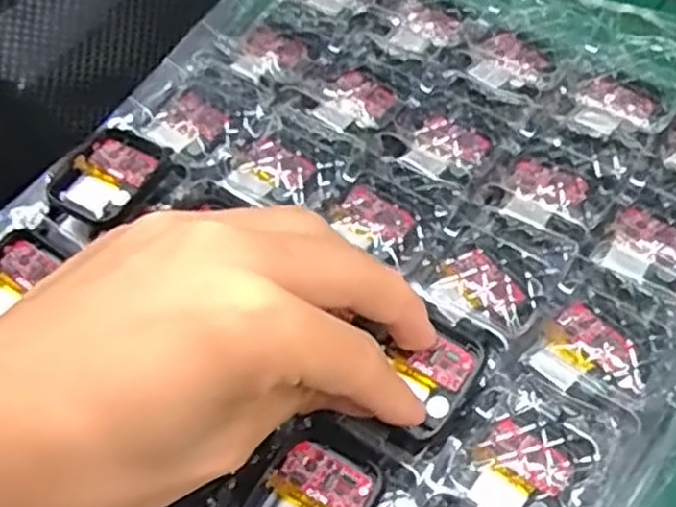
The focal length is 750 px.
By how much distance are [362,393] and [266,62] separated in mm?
194

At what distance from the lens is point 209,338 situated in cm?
18.1

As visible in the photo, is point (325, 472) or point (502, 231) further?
point (502, 231)

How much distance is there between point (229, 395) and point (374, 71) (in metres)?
0.20

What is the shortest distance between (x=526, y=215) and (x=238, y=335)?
15.4 centimetres

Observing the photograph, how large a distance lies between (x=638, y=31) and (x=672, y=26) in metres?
0.01

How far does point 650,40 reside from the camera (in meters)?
0.33

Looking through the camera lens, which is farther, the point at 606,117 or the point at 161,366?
the point at 606,117

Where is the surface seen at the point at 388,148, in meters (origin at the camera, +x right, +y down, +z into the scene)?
(0.022, -0.043, 0.320)

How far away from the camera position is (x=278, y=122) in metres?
0.33

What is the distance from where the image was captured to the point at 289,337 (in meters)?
0.19

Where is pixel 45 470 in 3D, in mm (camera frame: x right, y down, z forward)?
(-70, 52, 180)

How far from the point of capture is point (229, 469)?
21.1 cm

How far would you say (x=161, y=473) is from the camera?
19.2 cm

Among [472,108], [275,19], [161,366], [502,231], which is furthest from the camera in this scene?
[275,19]

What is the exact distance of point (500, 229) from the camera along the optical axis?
0.957 ft

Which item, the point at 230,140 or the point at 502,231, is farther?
the point at 230,140

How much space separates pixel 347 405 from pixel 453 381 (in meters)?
0.04

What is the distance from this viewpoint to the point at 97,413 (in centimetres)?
17.9

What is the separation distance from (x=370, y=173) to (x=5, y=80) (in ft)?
0.63

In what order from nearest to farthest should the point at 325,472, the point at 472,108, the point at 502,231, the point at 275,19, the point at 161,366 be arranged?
the point at 161,366
the point at 325,472
the point at 502,231
the point at 472,108
the point at 275,19

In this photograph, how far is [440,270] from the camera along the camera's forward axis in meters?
0.28

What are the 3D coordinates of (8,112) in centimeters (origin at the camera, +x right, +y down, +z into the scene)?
(-16.2, -6.8, 39.9)
